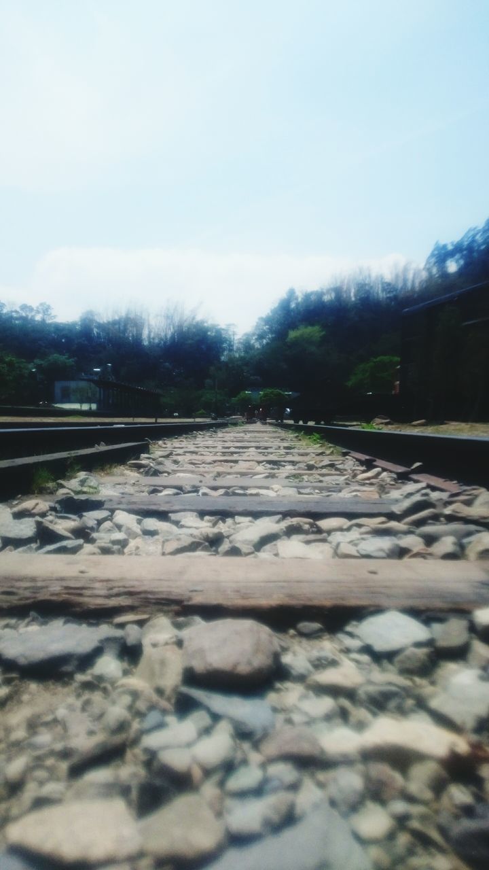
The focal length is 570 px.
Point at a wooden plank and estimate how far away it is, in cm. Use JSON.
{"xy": [241, 503], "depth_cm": 208.9}
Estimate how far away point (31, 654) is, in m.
1.447
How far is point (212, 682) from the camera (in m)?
1.412
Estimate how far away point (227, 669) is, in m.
1.416
